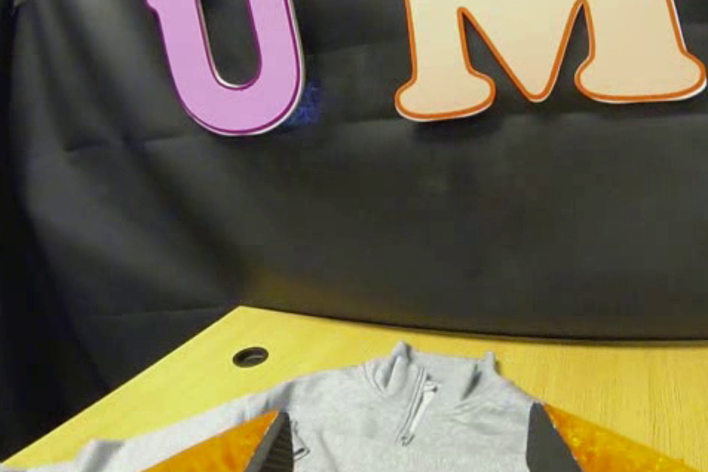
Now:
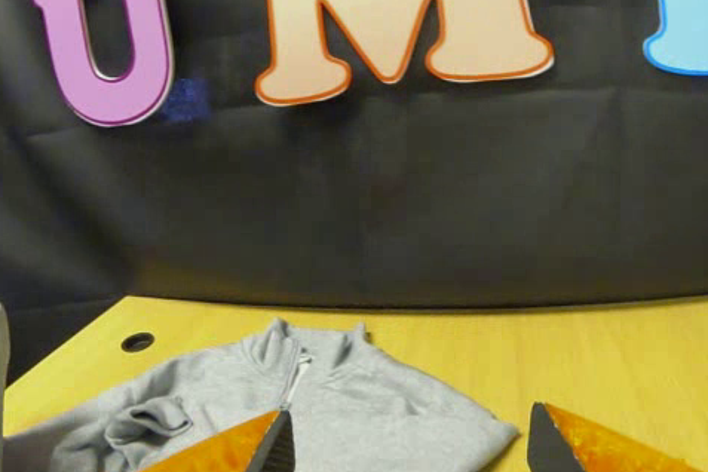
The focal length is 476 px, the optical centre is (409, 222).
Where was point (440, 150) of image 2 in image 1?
[589, 173]
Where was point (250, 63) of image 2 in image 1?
[386, 74]
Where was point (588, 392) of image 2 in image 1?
out of view
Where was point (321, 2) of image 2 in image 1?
[462, 12]
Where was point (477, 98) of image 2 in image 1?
[625, 120]
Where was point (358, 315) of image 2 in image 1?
[489, 342]
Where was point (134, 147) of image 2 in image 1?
[255, 157]
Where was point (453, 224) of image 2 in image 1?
[597, 252]
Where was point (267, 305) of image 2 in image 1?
[395, 326]
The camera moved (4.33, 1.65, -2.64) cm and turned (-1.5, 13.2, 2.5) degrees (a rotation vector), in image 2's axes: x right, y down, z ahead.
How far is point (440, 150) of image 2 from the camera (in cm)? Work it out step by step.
Match in image 1: (589, 173)
Lens distortion: too large to triangulate
Depth by eye ≈ 59.0 cm
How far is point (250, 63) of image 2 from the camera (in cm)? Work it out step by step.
Match in image 1: (386, 74)
Lens distortion: too large to triangulate
Depth by eye ≈ 57.1 cm
